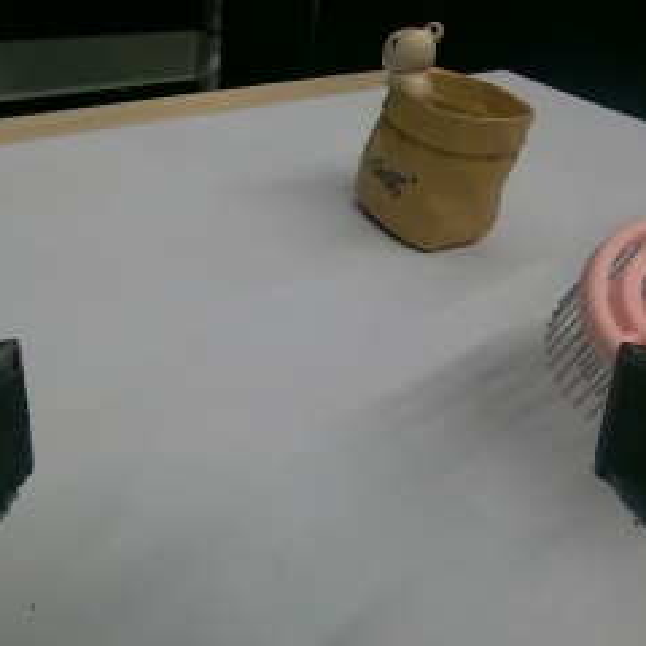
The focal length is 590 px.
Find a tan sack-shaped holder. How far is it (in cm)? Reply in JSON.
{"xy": [448, 138], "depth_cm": 28.9}
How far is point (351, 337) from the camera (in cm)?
26.4
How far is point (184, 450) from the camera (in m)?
0.21
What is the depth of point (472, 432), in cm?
22.8
